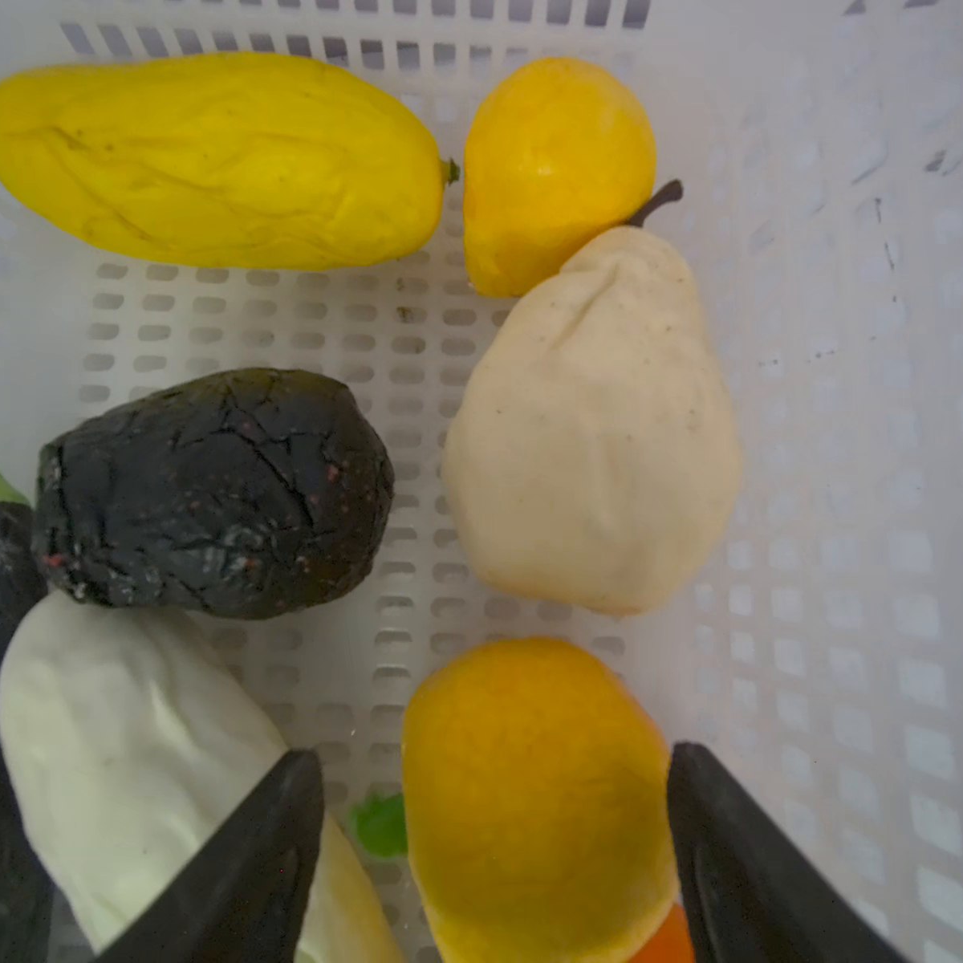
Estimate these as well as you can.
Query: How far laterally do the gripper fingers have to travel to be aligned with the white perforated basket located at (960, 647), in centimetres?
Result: 7.7 centimetres right
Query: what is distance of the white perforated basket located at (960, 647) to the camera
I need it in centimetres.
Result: approx. 8.7 centimetres
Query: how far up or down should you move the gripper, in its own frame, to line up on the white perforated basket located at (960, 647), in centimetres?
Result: 2.4 centimetres up
